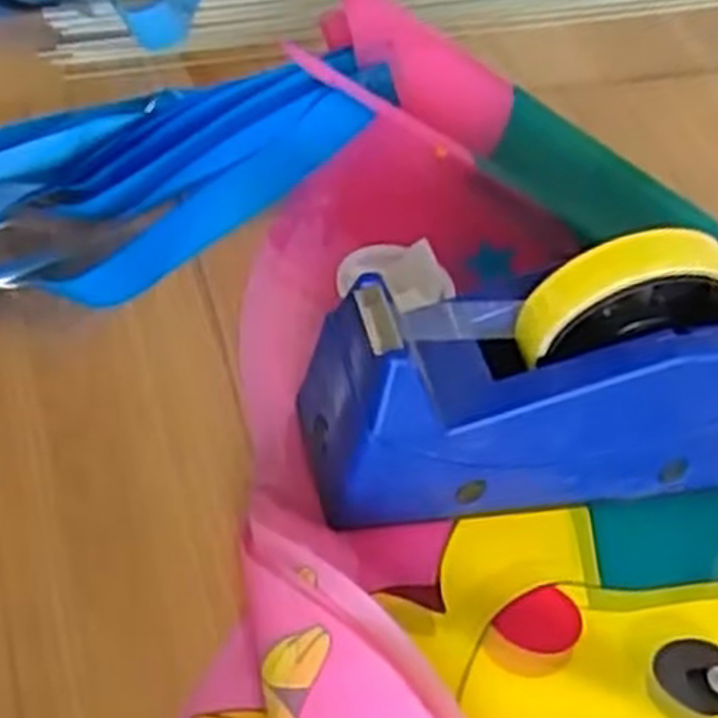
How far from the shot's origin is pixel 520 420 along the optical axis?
420 mm

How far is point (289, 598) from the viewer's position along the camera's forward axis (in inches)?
15.43

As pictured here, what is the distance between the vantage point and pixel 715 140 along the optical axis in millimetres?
739

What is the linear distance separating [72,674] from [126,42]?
0.406 metres

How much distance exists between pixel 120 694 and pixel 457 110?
365 millimetres

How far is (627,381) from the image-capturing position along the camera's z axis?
16.48 inches

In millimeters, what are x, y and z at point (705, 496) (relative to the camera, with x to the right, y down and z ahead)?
(156, 63, 516)

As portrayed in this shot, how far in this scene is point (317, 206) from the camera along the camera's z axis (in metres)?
0.568

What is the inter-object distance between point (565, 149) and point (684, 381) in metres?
0.212

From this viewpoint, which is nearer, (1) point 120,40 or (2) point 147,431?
(2) point 147,431

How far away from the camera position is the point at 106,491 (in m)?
0.442

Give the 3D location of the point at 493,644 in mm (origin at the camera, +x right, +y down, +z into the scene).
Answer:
(50, 110, 423)

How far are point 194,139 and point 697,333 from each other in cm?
26.6

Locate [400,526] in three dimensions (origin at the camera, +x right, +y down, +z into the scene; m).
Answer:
(0.016, 0.070, 0.453)

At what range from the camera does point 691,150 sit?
737mm

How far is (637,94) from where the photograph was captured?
733mm

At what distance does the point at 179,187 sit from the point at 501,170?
16.7 cm

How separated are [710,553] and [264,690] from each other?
23.3 cm

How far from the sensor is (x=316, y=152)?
1.866 ft

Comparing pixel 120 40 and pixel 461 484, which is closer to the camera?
pixel 461 484
